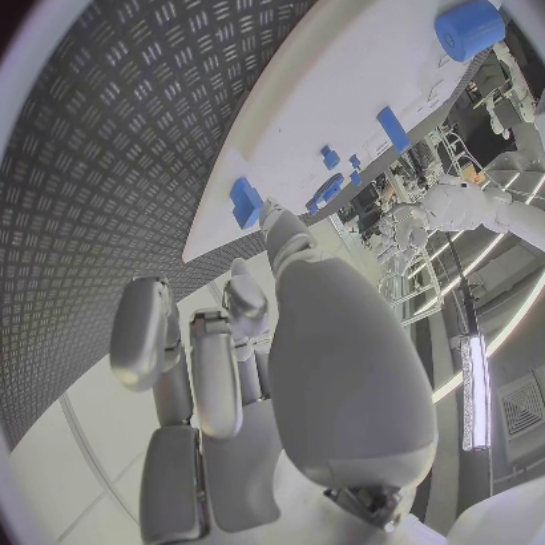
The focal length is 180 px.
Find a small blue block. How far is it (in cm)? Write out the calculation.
Pixel: (245, 197)
Endpoints: (234, 207), (258, 195)
Span in pixels = sqrt((258 - 234)^2 + (207 - 195)^2) = 27 px
True span: about 1.9 cm
Depth = focal length * true span / span in pixels = 180 * 1.9 / 27 = 12.7 cm
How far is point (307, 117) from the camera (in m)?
0.090
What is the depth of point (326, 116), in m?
0.098
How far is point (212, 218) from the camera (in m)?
0.143
